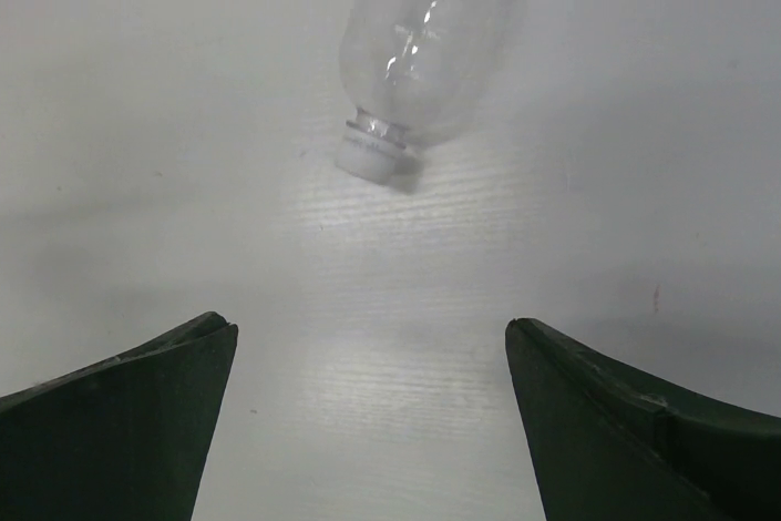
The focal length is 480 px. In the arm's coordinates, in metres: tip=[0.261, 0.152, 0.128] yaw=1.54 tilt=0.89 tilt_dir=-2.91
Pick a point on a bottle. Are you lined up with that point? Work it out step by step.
Bottle: pixel (420, 43)
Spot straight below the gripper: (438, 291)
Gap right in the image: about -0.010 m
Gap up in the image: about 0.136 m
Image right, in the arm's axes = (cos(yaw), sin(yaw)) = (cos(1.54), sin(1.54)) = (0.031, 1.000)
Image up, in the arm's axes = (-sin(yaw), cos(yaw)) = (-1.000, 0.031)
Move = gap right * image right + gap up * image up = -0.010 * (0.031, 1.000) + 0.136 * (-1.000, 0.031) = (-0.136, -0.006) m
Target = tip + move = (0.261, 0.152) + (-0.136, -0.006) = (0.125, 0.146) m
Length of the move = sqrt((-0.136)^2 + (-0.006)^2) = 0.136 m
Lined up (within 0.02 m)? 0.136 >= 0.02, so no
